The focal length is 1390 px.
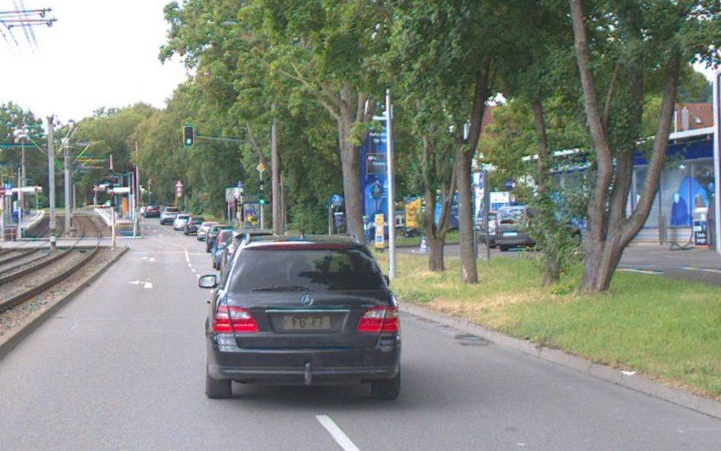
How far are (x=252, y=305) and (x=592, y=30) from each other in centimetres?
1498

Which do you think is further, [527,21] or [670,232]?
[670,232]

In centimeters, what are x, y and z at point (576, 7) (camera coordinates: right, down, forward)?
(320, -312, 2129)

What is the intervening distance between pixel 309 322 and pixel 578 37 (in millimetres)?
15399

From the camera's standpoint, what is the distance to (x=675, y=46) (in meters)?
20.1

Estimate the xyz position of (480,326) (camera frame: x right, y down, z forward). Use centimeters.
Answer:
(174, 141, 2064)

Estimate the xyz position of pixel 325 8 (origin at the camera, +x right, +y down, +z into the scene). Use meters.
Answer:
(-0.69, -4.06, 27.29)

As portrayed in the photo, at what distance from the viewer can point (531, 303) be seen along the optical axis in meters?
22.1

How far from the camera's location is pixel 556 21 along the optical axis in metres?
25.3

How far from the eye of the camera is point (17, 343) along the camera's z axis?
17737mm

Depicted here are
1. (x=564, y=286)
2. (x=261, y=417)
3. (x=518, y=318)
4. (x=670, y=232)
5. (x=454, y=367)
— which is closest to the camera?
(x=261, y=417)

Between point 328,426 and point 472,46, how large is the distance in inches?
530

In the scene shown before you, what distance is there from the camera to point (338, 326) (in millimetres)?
11679

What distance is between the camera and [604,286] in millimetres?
21701

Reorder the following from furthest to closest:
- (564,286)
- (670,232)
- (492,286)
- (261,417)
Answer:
(670,232) > (492,286) > (564,286) > (261,417)

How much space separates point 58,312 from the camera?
24751mm

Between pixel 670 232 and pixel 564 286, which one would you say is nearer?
pixel 564 286

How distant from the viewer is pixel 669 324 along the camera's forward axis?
53.3ft

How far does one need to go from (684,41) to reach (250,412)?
9.93 meters

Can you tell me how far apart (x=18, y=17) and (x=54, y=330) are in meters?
10.9

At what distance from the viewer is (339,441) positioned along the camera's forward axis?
10.4 m

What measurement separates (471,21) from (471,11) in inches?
24.0

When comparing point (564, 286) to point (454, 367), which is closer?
point (454, 367)
